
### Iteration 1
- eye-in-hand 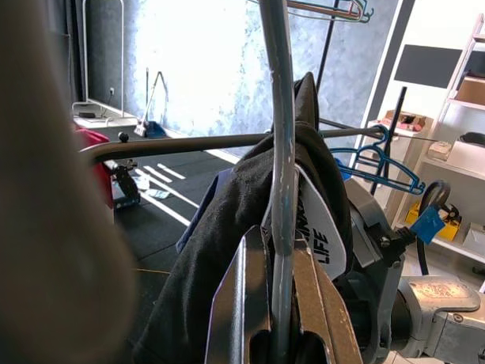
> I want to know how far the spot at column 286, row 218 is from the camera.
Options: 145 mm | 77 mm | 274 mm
77 mm
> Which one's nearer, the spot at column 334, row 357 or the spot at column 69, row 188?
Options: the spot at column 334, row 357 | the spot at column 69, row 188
the spot at column 334, row 357
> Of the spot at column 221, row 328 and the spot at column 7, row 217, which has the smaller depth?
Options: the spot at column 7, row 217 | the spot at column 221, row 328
the spot at column 221, row 328
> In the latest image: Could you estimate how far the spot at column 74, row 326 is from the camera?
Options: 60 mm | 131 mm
131 mm

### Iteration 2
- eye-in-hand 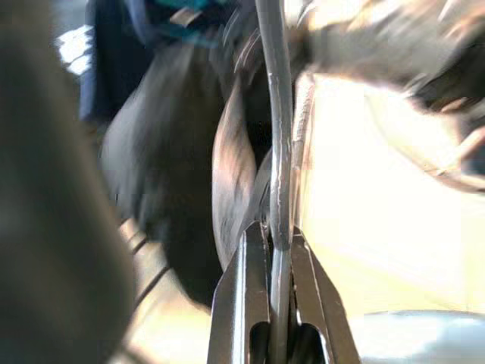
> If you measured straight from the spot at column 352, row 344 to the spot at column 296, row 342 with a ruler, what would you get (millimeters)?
12 mm

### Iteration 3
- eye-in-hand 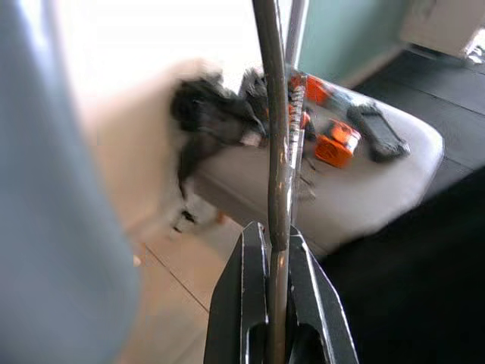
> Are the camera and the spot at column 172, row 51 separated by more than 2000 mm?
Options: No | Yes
No
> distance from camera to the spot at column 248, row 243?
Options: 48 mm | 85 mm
85 mm
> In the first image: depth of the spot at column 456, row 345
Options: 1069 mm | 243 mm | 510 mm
243 mm
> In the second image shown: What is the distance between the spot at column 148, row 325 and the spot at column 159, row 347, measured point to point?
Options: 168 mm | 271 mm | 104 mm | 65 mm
65 mm
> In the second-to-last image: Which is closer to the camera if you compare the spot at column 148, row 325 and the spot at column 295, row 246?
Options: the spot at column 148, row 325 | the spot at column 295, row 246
the spot at column 295, row 246
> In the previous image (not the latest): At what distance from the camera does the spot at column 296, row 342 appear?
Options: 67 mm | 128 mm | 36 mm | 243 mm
67 mm
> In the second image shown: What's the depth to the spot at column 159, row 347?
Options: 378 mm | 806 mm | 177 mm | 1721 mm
806 mm
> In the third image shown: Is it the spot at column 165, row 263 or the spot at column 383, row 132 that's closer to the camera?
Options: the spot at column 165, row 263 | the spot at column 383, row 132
the spot at column 383, row 132
